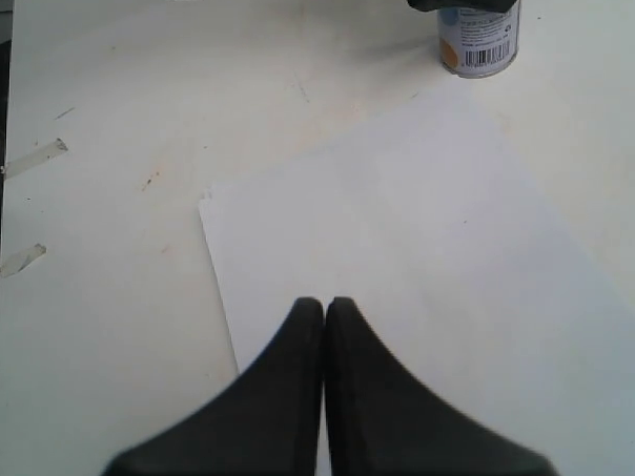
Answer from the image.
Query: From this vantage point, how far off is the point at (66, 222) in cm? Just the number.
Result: 43.8
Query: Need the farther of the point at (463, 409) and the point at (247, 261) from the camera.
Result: point at (247, 261)
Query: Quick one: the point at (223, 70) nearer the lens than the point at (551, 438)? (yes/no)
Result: No
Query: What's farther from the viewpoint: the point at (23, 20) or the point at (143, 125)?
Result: point at (23, 20)
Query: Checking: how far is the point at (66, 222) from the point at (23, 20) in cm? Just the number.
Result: 33.1
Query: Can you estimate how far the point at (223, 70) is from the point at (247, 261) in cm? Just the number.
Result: 20.6
